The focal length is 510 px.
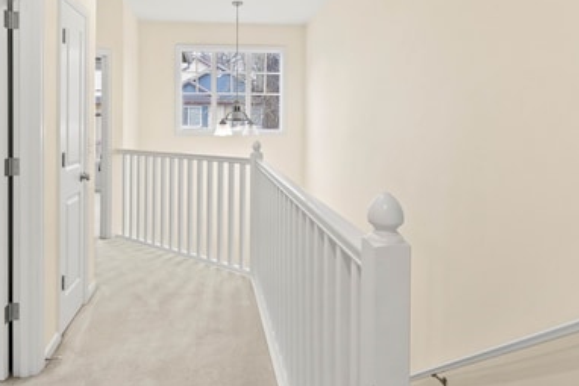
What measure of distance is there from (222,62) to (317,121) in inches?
64.1

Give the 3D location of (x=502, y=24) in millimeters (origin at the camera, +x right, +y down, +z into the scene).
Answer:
(1017, -813, 2469)

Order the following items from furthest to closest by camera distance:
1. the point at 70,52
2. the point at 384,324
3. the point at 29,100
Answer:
1. the point at 70,52
2. the point at 29,100
3. the point at 384,324

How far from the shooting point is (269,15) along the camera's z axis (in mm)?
6130

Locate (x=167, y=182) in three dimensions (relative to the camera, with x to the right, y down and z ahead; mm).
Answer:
(-1263, -114, 5141)

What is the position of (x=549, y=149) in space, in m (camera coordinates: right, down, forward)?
(1.07, -0.19, 2.20)

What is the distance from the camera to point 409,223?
3495mm

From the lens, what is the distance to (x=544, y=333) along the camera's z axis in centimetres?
182

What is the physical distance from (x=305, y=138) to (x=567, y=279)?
4.98 m

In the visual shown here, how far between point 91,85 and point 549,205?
2.77 m

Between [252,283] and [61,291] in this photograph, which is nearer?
[61,291]

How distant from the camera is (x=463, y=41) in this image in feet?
9.31

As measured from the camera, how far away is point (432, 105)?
126 inches

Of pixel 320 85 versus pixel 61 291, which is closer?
pixel 61 291

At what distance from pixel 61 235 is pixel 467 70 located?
240 cm

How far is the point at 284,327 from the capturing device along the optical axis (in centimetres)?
247

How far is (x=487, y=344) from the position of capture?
2.63 meters

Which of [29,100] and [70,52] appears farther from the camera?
[70,52]

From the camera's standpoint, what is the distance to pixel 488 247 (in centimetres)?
263

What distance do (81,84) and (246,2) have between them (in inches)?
113

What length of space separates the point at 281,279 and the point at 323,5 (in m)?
4.01

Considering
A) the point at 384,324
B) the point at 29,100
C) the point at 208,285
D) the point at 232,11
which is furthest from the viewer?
the point at 232,11

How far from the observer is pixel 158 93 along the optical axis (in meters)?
6.45
